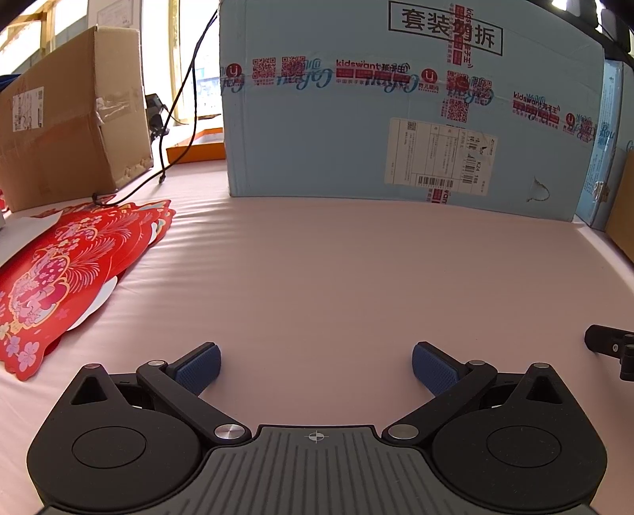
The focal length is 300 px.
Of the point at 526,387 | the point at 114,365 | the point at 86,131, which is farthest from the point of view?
the point at 86,131

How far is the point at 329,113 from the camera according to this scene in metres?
0.268

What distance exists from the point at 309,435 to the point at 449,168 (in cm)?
31.7

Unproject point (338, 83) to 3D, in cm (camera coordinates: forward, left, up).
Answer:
(24.9, -2.0, 18.8)

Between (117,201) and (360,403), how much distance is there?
401 mm

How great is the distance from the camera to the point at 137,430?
52 millimetres

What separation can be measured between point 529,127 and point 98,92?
0.575 metres

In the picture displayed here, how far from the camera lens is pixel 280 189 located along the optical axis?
0.318 m

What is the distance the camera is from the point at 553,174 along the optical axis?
0.272m

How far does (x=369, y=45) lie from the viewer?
22.2 centimetres

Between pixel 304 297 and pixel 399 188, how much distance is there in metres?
0.190

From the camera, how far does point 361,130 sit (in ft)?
0.909

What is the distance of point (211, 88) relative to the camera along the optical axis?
1.935 meters

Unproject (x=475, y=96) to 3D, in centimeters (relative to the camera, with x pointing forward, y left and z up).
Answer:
(24.0, -16.7, 18.8)

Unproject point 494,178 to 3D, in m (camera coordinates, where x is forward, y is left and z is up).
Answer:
(0.291, -0.208, 0.112)

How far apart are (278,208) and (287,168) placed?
0.046m

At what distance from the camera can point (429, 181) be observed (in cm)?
30.3

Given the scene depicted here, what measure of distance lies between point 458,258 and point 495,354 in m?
0.102

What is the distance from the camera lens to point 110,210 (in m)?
0.312

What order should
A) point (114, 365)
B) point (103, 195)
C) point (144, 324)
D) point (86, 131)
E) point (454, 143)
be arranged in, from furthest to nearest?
point (103, 195)
point (86, 131)
point (454, 143)
point (144, 324)
point (114, 365)

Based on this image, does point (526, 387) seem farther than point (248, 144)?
No

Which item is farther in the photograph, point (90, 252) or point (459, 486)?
point (90, 252)

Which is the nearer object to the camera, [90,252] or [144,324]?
[144,324]
